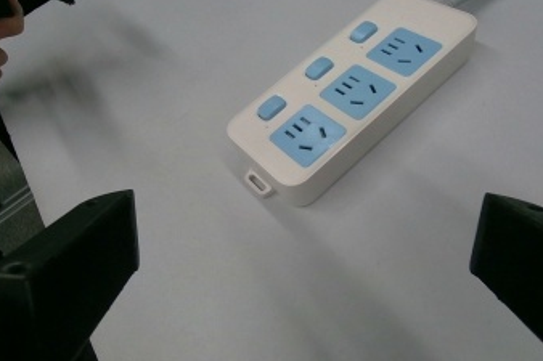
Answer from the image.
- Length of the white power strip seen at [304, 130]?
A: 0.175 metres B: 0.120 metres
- A
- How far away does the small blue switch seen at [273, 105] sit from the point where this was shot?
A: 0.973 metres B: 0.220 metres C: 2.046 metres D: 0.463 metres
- B
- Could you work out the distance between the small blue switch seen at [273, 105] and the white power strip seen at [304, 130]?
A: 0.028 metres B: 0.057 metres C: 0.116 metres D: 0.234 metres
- A
